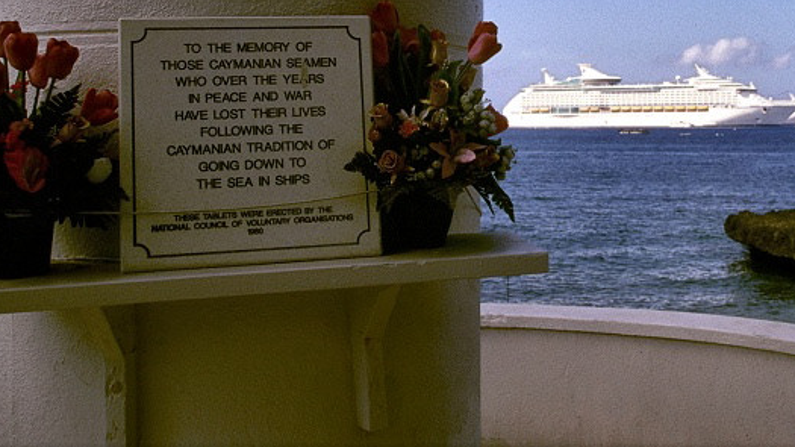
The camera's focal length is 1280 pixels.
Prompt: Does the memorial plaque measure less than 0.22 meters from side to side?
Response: no

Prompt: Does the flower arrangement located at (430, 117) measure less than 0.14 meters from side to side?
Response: no

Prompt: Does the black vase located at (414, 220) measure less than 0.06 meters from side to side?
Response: no

